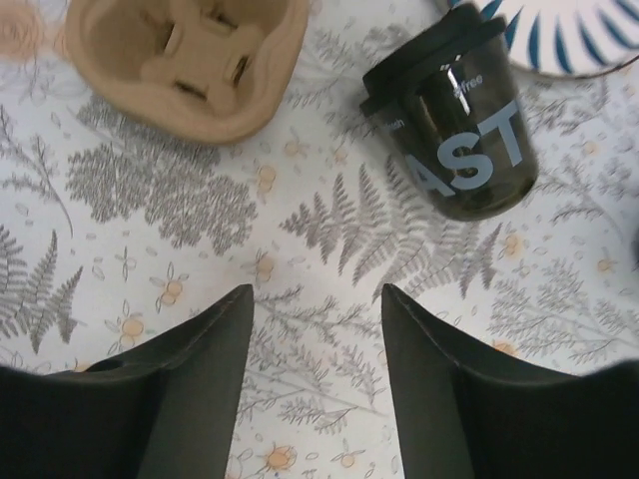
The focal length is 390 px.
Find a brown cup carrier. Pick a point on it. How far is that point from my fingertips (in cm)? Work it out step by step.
Where the fingertips would meet: pixel (316, 294), depth: about 14.9 cm
Brown cup carrier: pixel (201, 69), depth: about 23.1 cm
Forward = object depth - fingertip depth = 23.1 - 14.9 = 8.2 cm
Right of the fingertips: about -6.9 cm
Down from the fingertips: about -12.3 cm
Total distance = sqrt(forward^2 + right^2 + down^2) = sqrt(8.2^2 + (-6.9)^2 + (-12.3)^2) = 16.3 cm
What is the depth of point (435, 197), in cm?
24.3
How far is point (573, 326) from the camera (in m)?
0.29
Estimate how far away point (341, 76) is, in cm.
26.6
